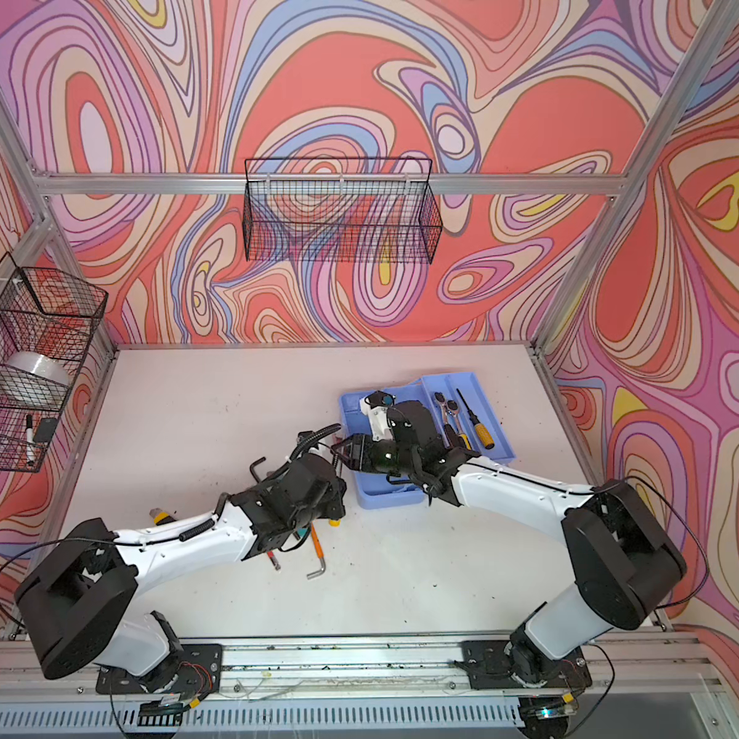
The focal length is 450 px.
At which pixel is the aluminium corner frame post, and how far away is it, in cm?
(720, 23), 72.1 cm
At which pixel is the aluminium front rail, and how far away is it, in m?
(689, 658), 0.774 m
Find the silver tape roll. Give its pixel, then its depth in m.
(37, 362), 0.754 m
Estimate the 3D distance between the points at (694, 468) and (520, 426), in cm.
34.5
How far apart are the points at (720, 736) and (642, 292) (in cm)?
75.5
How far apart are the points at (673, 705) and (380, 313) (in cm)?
93.9
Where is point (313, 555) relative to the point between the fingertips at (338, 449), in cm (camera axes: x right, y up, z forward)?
-4.8, -20.5, -1.1
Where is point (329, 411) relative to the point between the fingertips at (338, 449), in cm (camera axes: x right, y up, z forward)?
-0.7, 6.3, 21.4
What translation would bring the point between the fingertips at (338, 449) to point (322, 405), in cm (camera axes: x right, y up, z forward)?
-2.3, 7.8, 22.0
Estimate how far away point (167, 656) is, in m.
0.638
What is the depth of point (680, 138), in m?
0.825
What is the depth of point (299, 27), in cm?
75.5
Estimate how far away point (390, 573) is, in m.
0.856
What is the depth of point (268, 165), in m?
0.917
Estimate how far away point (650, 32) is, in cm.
75.9
